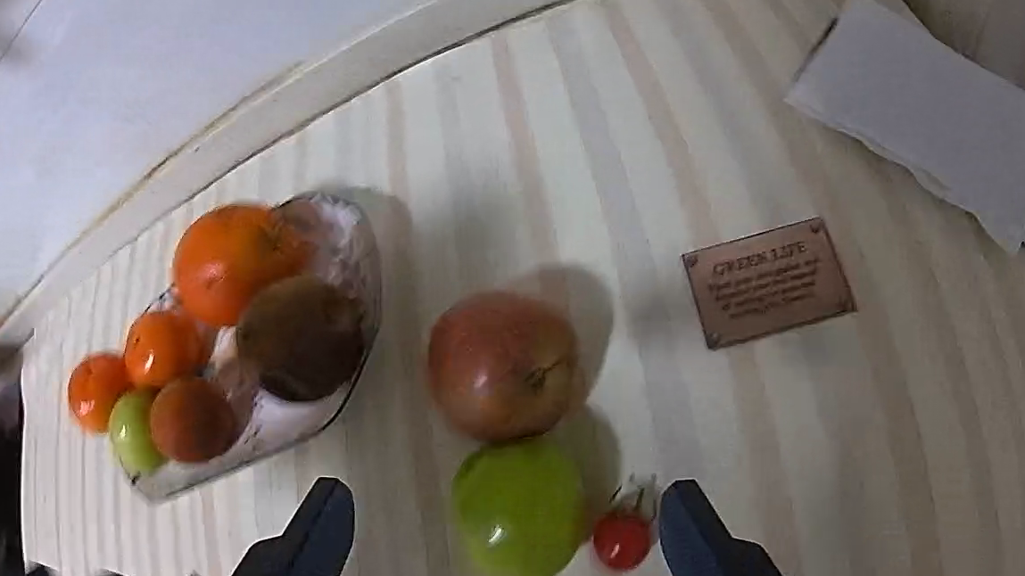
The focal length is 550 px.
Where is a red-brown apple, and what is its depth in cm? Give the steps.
Pixel: (505, 365)
Opposite edges: (428, 379), (579, 352)
Size in the image = √((579 - 428)² + (379 - 352)²) = 153 px
Real size ≈ 6.3 cm
Distance from the camera = focal length · real size / size in the image = 550 · 6.3 / 153 = 22.6 cm
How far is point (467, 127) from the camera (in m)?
0.321
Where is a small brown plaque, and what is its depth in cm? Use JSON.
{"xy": [768, 293], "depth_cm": 22.9}
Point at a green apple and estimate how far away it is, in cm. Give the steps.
Pixel: (520, 512)
Opposite edges: (456, 526), (587, 502)
Size in the image = √((587 - 456)² + (526 - 502)²) = 133 px
Real size ≈ 5.3 cm
Distance from the camera = focal length · real size / size in the image = 550 · 5.3 / 133 = 21.9 cm
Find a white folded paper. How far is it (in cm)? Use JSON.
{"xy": [929, 115], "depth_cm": 19.8}
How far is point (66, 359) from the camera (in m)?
0.482
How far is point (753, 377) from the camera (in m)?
0.223
